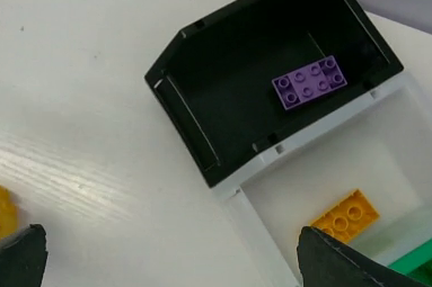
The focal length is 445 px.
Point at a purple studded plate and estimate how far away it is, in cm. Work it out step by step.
Position in the image: (309, 82)
Opposite edges: (279, 96), (340, 69)
Apparent size = sqrt((340 - 279)^2 + (96 - 69)^2) = 67 px
Actual size: about 6.3 cm
Distance from the camera = focal length * actual size / apparent size = 445 * 6.3 / 67 = 41.8 cm
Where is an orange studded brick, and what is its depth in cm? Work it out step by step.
Position in the image: (344, 215)
Opposite edges: (334, 206), (356, 236)
Apparent size = sqrt((356 - 334)^2 + (236 - 206)^2) = 37 px
Actual size: about 3.2 cm
Distance from the camera = focal length * actual size / apparent size = 445 * 3.2 / 37 = 38.5 cm
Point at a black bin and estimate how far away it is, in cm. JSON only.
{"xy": [211, 127], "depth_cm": 41.9}
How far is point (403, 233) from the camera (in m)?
0.35
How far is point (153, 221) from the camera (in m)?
0.41
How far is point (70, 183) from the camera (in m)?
0.42
